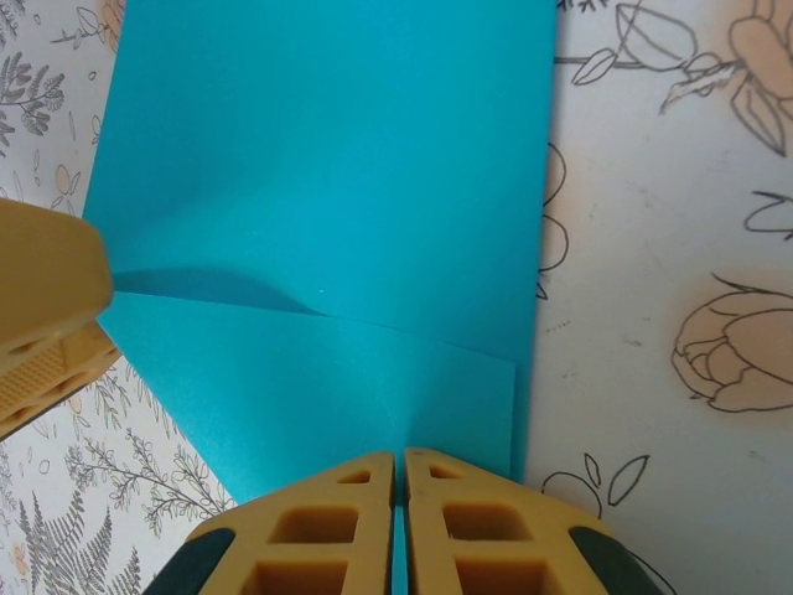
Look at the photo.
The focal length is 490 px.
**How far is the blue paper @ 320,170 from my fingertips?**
6.0 cm

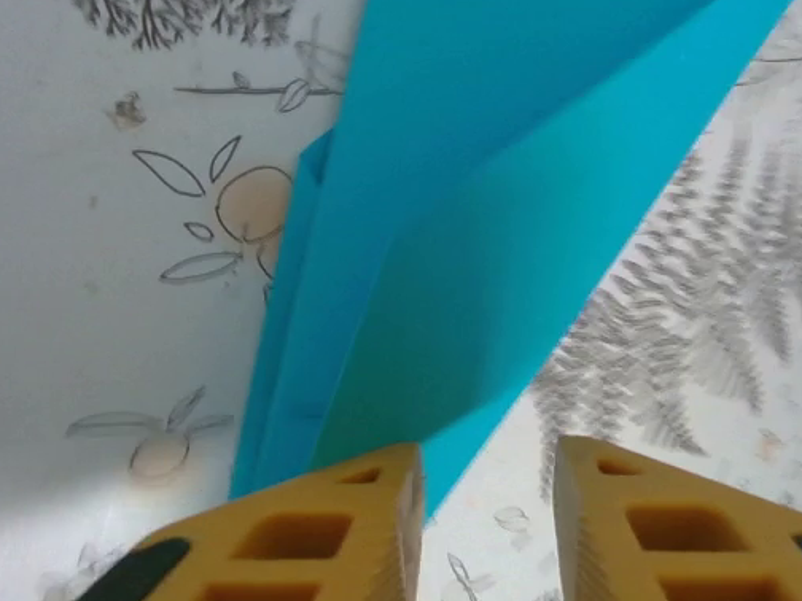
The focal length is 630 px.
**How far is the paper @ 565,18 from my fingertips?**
7.5 cm

